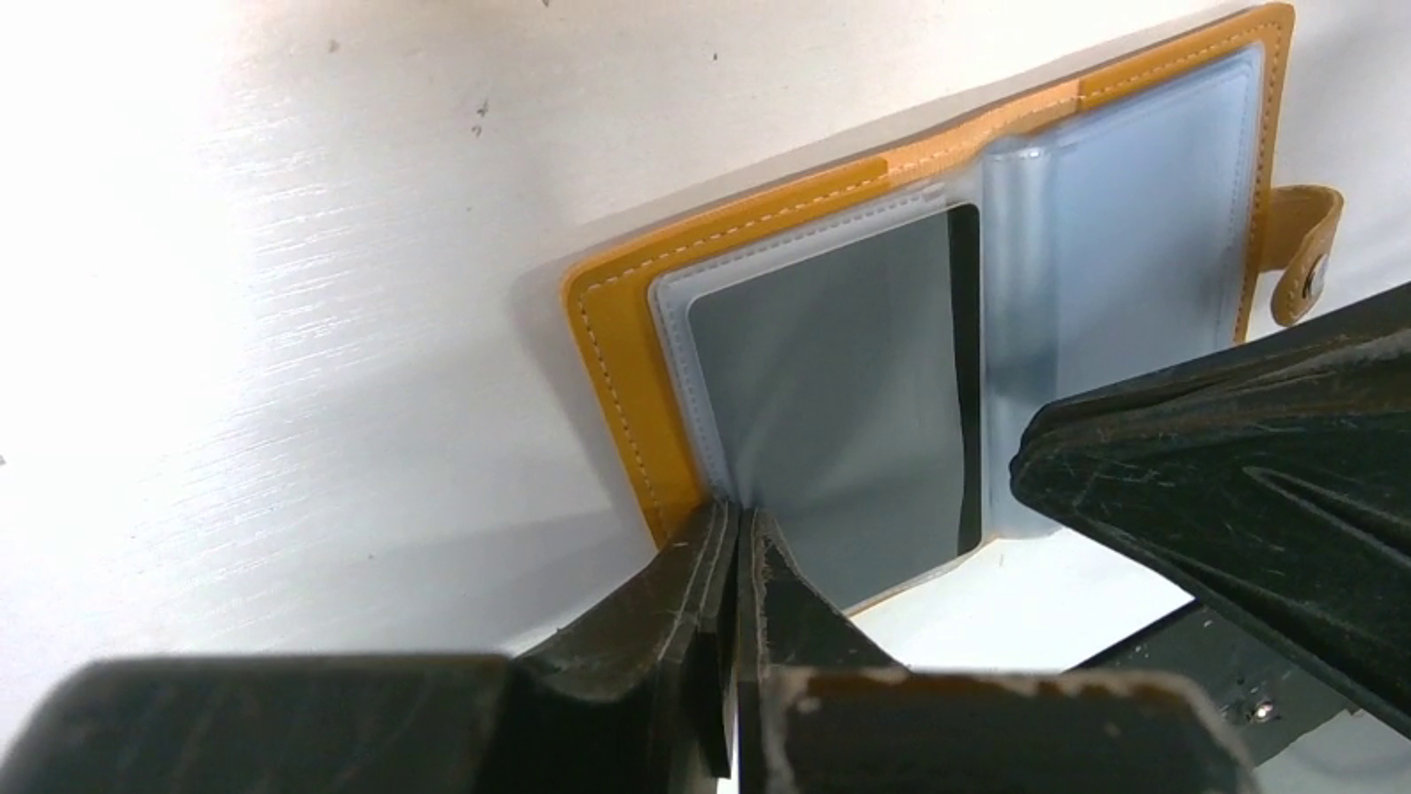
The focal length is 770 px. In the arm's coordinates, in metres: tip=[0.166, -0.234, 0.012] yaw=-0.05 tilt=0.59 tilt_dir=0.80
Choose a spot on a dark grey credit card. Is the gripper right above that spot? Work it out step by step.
Dark grey credit card: pixel (835, 402)
Where the gripper would land: (726, 504)
Gap right in the image ≈ 0.020 m
Gap up in the image ≈ 0.021 m
Image right, in the arm's axes = (cos(yaw), sin(yaw)) = (cos(-0.05), sin(-0.05)) = (0.999, -0.050)
Image up, in the arm's axes = (-sin(yaw), cos(yaw)) = (0.050, 0.999)
Move = gap right × image right + gap up × image up = 0.020 × (0.999, -0.050) + 0.021 × (0.050, 0.999) = (0.021, 0.020) m
New position = tip + move = (0.166, -0.234) + (0.021, 0.020) = (0.187, -0.214) m
Length of the move = √(0.021² + 0.020²) = 0.029 m
Lined up (within 0.02 m)? 0.029 ≥ 0.02, so no
